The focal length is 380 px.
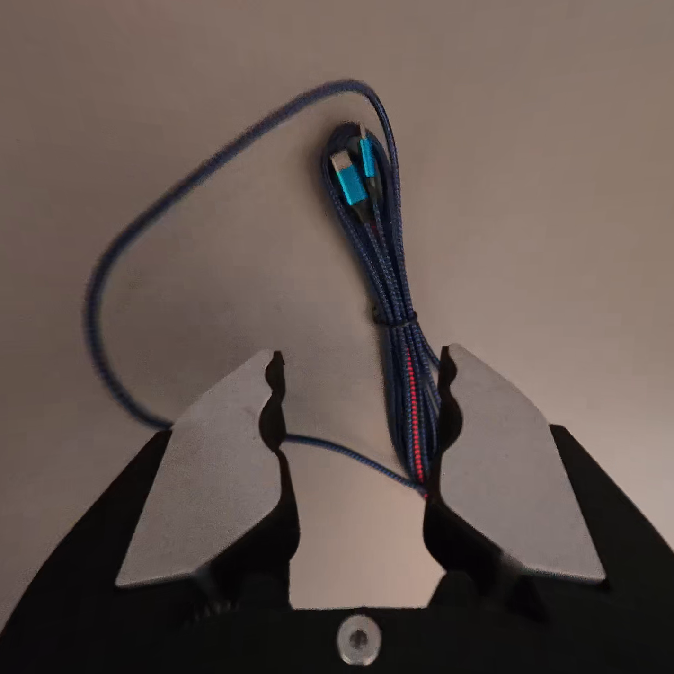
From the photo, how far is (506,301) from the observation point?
0.643 feet

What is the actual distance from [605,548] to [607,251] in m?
0.192

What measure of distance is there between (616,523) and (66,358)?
208 mm

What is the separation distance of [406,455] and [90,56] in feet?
0.734

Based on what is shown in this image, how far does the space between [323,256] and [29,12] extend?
152 millimetres

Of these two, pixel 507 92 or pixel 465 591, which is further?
pixel 507 92

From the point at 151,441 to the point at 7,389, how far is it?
13.4 cm

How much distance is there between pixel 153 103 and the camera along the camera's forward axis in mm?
184

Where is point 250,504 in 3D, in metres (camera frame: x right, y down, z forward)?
(-0.016, 0.033, 0.071)

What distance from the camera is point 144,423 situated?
18.2cm

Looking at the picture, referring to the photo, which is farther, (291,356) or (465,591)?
(291,356)

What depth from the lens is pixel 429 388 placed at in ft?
0.610

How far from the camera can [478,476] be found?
0.242 feet

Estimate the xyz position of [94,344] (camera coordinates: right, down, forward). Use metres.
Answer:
(-0.108, 0.005, 0.181)

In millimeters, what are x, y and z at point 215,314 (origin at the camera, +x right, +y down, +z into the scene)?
(-55, -9, 185)

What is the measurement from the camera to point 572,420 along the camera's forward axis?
19.9 cm

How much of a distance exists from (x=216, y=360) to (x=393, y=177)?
117 millimetres

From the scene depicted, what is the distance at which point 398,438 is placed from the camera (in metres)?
0.186

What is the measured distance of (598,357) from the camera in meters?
0.200

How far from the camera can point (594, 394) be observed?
7.86 inches
